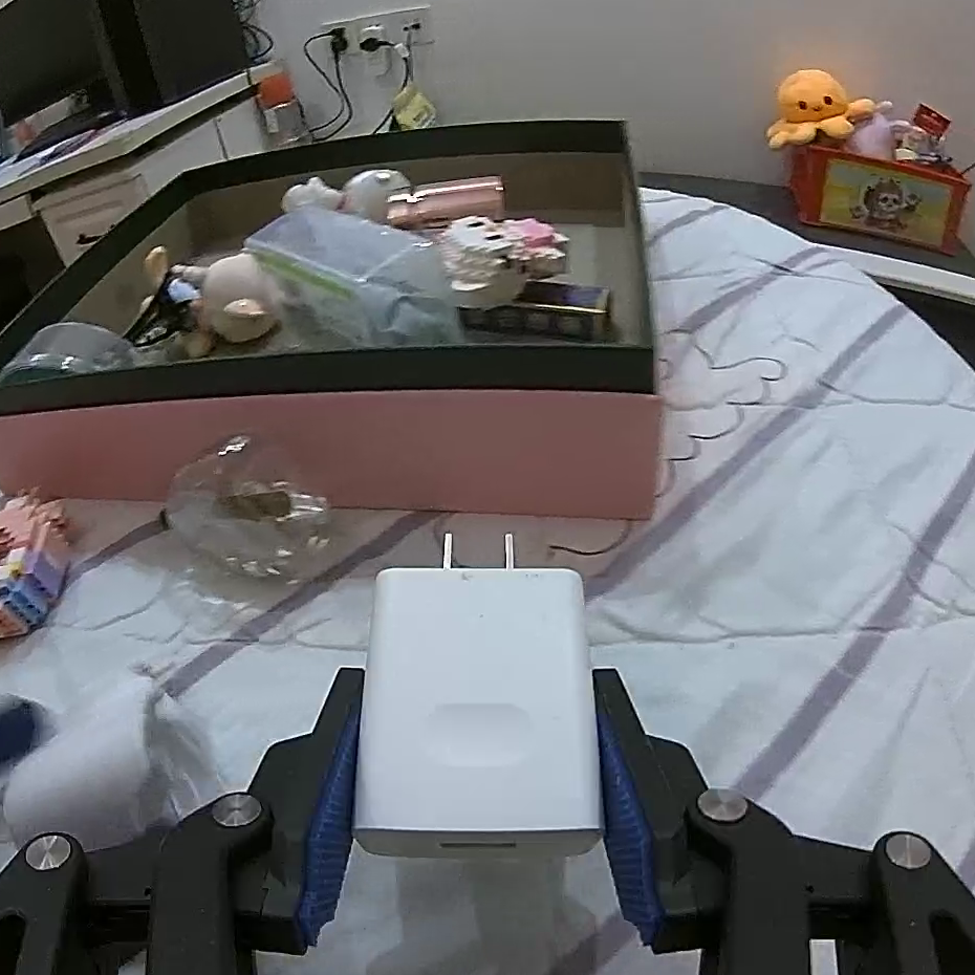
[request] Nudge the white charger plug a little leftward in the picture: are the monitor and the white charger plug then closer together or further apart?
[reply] closer together
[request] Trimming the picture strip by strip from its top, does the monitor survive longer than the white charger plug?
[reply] no
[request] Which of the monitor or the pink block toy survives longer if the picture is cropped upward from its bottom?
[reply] the monitor
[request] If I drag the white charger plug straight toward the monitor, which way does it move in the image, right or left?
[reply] left
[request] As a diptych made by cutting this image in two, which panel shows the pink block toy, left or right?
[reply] left
